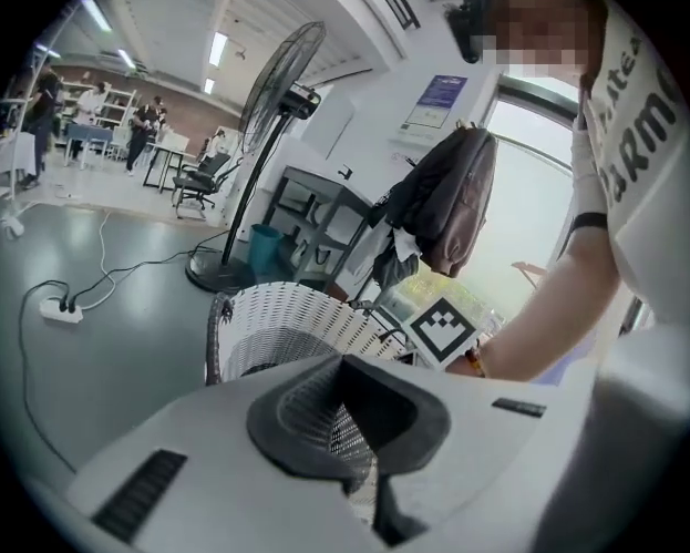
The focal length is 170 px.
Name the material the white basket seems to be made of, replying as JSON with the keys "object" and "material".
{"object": "white basket", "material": "woven wicker or plastic strands"}
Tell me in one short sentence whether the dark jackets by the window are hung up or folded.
The dark jackets are hung up.
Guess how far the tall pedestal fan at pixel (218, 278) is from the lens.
It's about 0.736 m away.
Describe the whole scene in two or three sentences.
This is a wide, fisheye-style view of a bright indoor workspace, with a woven basket just beyond the gripper and a person in a white shirt standing on the right. A tall fan, a grey shelf unit and some hanging jackets are further back. On the left, several people stand near tables in the background.
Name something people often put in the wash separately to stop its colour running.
New red clothes
